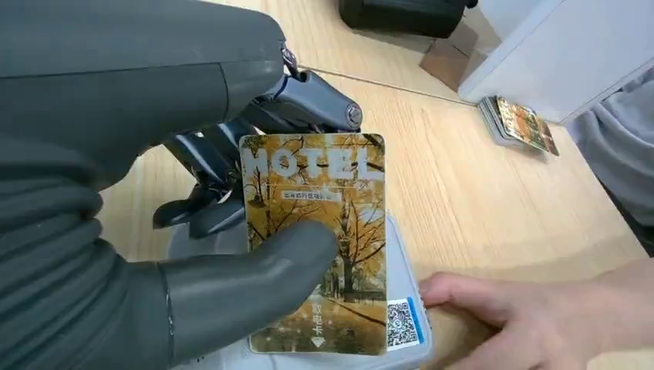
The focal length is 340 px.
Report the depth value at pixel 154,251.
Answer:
16 centimeters
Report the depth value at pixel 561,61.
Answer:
32 centimeters
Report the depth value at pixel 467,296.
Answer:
20 centimeters
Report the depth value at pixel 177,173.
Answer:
18 centimeters
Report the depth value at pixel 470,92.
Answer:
34 centimeters
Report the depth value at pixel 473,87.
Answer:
34 centimeters
